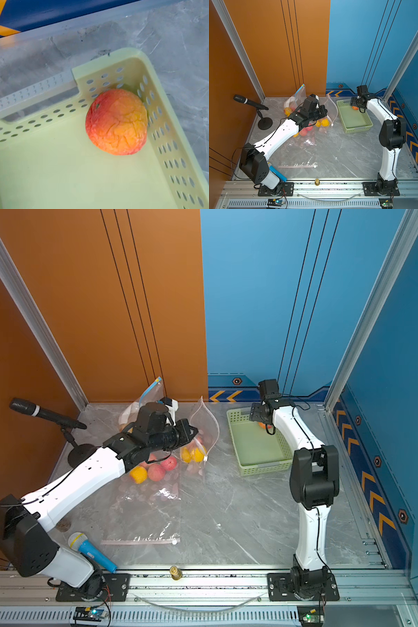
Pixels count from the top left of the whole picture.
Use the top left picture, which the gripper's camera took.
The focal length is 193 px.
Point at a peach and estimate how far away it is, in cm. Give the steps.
Position in the image: (116, 121)
Edges: (85, 120), (147, 123)
Size in pixels = √((147 − 85)² + (123 − 120)²) = 62 px
Actual size ≈ 6.3 cm
Distance = focal length × actual size / size in pixels = 193 × 6.3 / 62 = 19.6 cm
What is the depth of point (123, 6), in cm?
29.1
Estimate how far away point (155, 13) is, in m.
0.27
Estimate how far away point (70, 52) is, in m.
0.27
